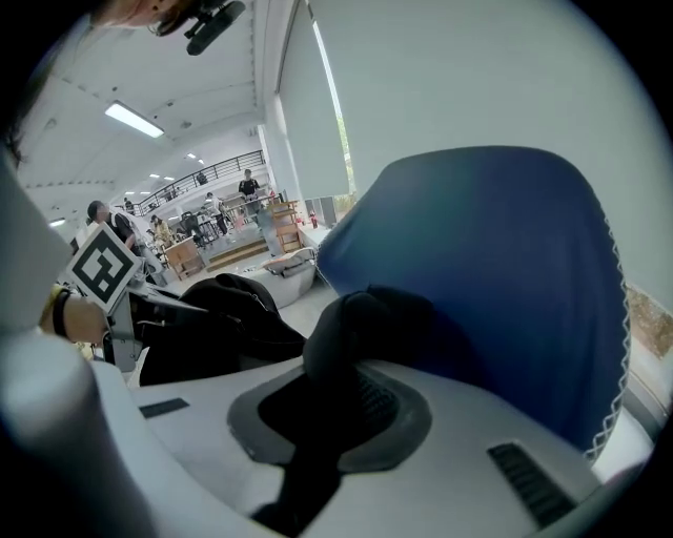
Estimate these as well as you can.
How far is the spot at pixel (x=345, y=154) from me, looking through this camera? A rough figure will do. 804mm, roughly.
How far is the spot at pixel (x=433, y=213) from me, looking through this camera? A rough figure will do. 167mm, roughly.
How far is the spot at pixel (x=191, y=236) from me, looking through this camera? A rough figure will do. 2848mm, roughly.
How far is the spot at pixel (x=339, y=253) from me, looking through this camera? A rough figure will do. 313mm, roughly.
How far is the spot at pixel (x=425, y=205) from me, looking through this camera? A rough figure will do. 175mm, roughly.
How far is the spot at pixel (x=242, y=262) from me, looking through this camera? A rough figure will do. 2846mm, roughly.
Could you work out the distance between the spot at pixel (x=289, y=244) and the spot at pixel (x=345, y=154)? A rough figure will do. It comes to 1924mm.
